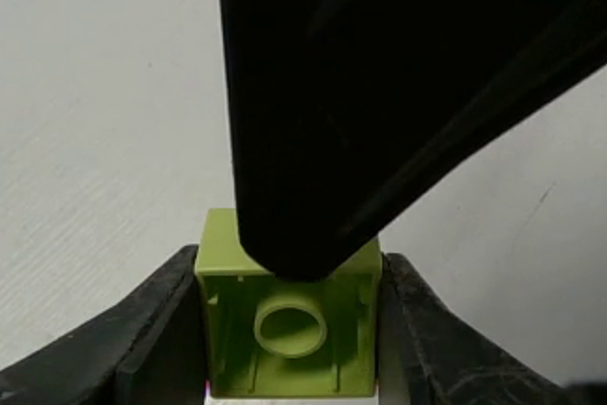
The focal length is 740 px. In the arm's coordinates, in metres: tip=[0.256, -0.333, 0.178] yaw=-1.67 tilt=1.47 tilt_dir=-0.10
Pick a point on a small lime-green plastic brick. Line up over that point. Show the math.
Small lime-green plastic brick: at (283, 338)
Spot straight below the gripper: (294, 268)
Error right in the picture ~ 0.000 m
Error up in the picture ~ -0.019 m
Picture right, in the arm's axes = (cos(yaw), sin(yaw)) = (cos(-1.67), sin(-1.67)) = (-0.099, -0.995)
Picture up, in the arm's axes = (-sin(yaw), cos(yaw)) = (0.995, -0.099)
Move = error right * picture right + error up * picture up = 0.000 * (-0.099, -0.995) + (-0.019) * (0.995, -0.099) = (-0.019, 0.002) m
Target = tip + move = (0.256, -0.333) + (-0.019, 0.002) = (0.237, -0.331) m
Length of the move = sqrt((-0.019)**2 + 0.002**2) = 0.019 m
Lined up before moving (within 0.02 m)? 0.019 < 0.02, so yes
